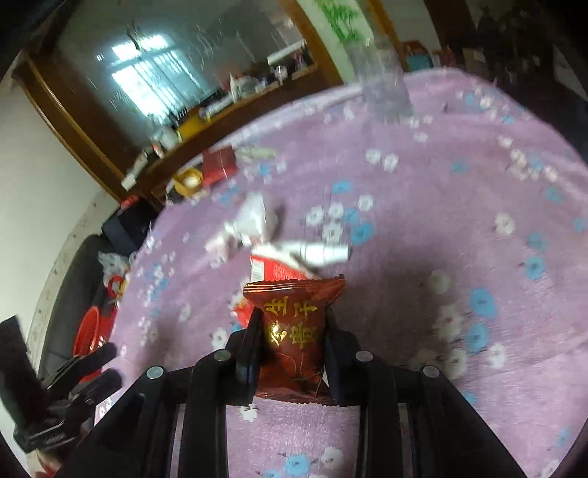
depth from camera for the small white bottle seen at (323, 253) 0.210m from the camera.
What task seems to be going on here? Picking up small items from a table
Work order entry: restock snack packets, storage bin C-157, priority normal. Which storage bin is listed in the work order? The work order lists storage bin C-157.
What is the distance between the camera and the crumpled white bag seen at (250, 223)? Close to 0.246m.
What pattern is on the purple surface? It has a scattered pattern of white and blue flowers.
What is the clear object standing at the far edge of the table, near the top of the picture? It looks like a clear glass vase with a green stem in it.
